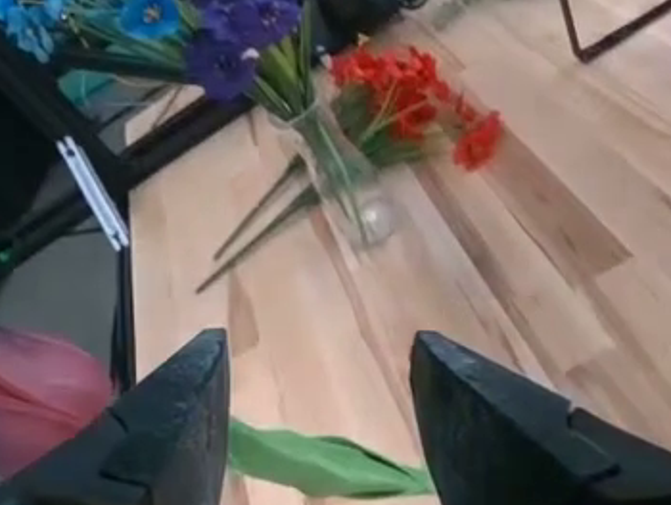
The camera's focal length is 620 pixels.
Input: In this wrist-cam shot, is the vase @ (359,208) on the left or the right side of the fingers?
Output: For the vase @ (359,208), it's right.
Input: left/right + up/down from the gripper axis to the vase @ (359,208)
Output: Move the gripper 61 mm to the right and 95 mm down.
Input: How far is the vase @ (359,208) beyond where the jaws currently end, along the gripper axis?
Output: Approximately 391 mm.
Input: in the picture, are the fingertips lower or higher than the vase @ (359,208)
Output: The fingertips are lower in the picture.
